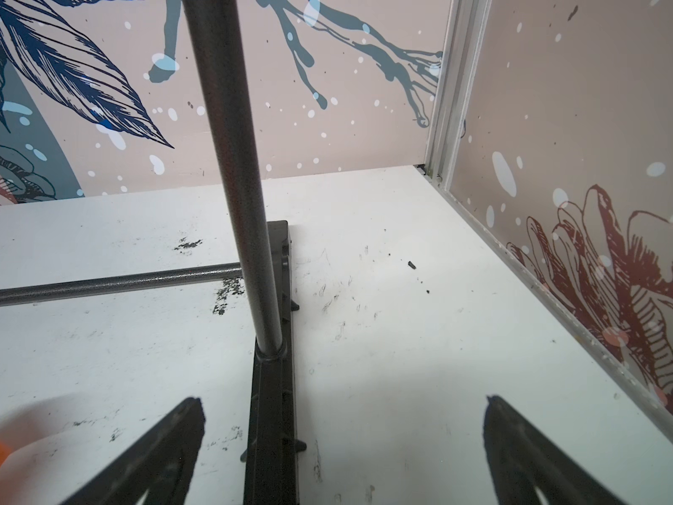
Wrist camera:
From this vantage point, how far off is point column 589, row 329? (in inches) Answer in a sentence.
Relative to the camera, point column 589, row 329 sits at a depth of 11.2 inches.
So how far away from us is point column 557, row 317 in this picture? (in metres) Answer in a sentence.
Point column 557, row 317 has a depth from the camera of 0.247 metres.
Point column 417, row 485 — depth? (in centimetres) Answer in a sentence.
Looking through the camera, point column 417, row 485 is about 16.1 centimetres away.
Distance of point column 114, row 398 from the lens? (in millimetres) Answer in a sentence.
Along the camera's viewing axis, point column 114, row 398 is 200 millimetres out.
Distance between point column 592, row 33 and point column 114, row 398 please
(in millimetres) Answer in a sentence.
Point column 592, row 33 and point column 114, row 398 are 458 millimetres apart.
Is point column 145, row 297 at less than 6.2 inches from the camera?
nope
